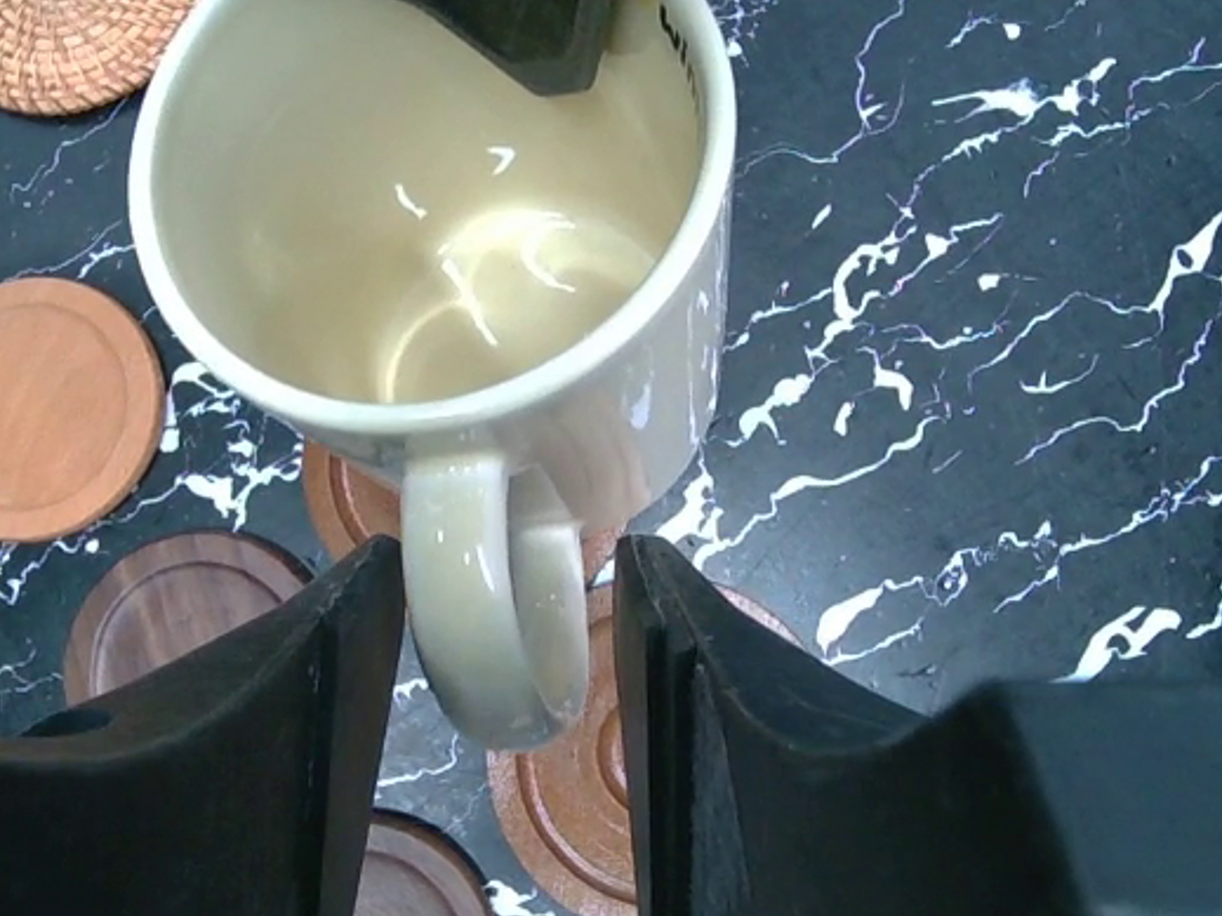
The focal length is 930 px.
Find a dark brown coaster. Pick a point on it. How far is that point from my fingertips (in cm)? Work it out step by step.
Where the fingertips would meet: at (506, 551), depth ≈ 14.9 cm
Dark brown coaster: at (187, 589), depth ≈ 29.9 cm
Forward = object depth - fingertip depth = 29.9 - 14.9 = 15.0 cm
Right of the fingertips ≈ -11.2 cm
Down from the fingertips ≈ 3.0 cm
Total distance = sqrt(forward^2 + right^2 + down^2) = sqrt(15.0^2 + (-11.2)^2 + 3.0^2) = 19.0 cm
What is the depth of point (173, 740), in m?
0.07
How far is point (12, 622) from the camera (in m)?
0.31
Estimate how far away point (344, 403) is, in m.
0.11
